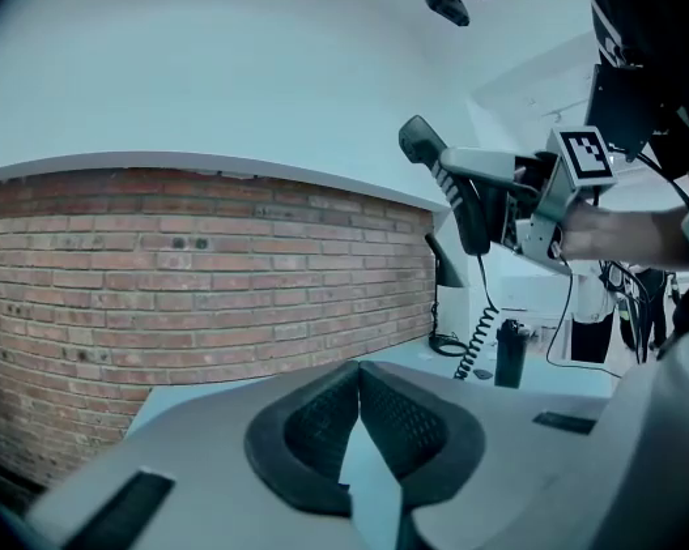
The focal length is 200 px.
- the point at (277, 131) range from camera: 0.506 m
- the point at (303, 175) depth (from camera): 0.598 m
- the point at (324, 235) camera depth: 0.727 m
- depth to the point at (429, 278): 1.001 m
- estimated depth of the point at (255, 162): 0.500 m
- distance from camera to the point at (225, 322): 0.569 m
- the point at (528, 375) camera distance: 0.447 m
